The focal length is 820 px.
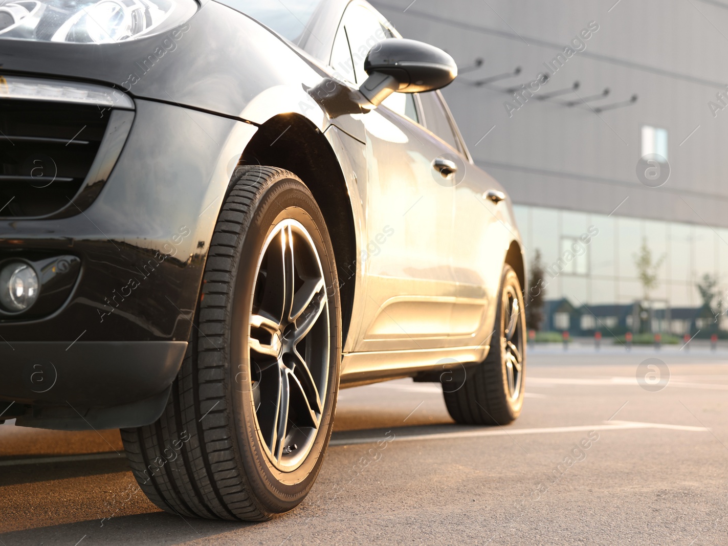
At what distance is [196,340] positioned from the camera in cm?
201

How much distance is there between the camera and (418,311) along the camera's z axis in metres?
3.43

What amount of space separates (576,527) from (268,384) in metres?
0.96

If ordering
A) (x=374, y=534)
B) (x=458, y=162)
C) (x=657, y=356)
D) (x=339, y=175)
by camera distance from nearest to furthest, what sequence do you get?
1. (x=374, y=534)
2. (x=339, y=175)
3. (x=458, y=162)
4. (x=657, y=356)

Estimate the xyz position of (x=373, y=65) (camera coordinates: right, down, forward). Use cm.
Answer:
(3, -70, 277)

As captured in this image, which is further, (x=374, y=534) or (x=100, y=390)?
(x=374, y=534)

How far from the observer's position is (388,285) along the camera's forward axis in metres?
3.08

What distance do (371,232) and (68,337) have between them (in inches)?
53.7

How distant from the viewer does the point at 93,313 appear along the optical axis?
70.0 inches

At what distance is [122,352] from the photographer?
181 cm

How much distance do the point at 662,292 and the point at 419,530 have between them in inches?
1357

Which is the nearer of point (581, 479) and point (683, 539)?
point (683, 539)

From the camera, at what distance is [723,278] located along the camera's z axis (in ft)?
119

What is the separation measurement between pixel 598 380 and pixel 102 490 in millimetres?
8668

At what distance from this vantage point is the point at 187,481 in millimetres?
2081

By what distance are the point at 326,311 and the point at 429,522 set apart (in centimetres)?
70

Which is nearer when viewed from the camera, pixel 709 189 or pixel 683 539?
pixel 683 539

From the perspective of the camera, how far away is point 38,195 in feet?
5.93

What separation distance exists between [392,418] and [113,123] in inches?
148

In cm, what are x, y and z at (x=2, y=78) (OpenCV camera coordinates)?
(-80, -43, 180)

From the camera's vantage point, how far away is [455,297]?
3801 mm

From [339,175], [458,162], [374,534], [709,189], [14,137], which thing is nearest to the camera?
[14,137]

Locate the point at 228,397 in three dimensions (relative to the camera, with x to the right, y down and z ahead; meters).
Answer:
(-0.34, 0.31, 2.03)
